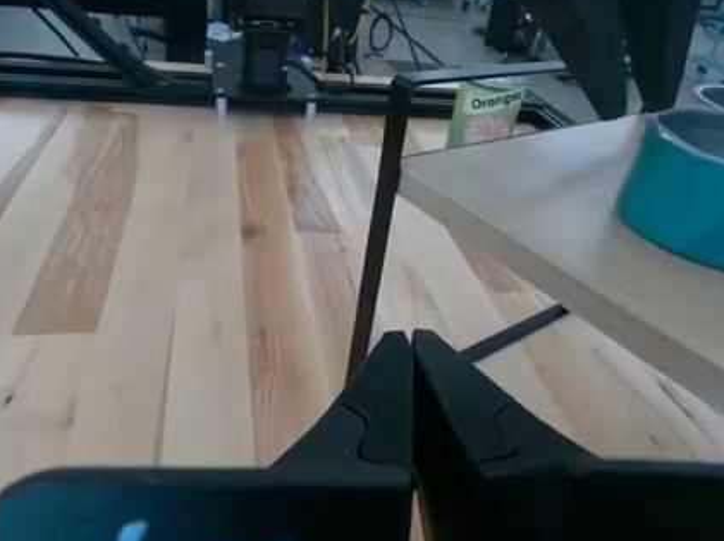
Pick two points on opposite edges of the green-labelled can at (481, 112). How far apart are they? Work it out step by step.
Real span ≈ 6.5 cm
Edges: (453, 112), (518, 112)
Span in pixels = 518 - 453 = 65 px
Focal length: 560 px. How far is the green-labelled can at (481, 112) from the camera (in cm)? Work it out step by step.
Distance from the camera = focal length · real span / span in pixels = 560 · 6.5 / 65 = 56.0 cm
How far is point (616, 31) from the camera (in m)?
0.19
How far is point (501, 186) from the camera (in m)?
0.21
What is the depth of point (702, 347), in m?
0.15
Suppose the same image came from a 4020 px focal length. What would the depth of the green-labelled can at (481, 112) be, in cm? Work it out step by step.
Distance from the camera = focal length · real span / span in pixels = 4020 · 6.5 / 65 = 402.0 cm
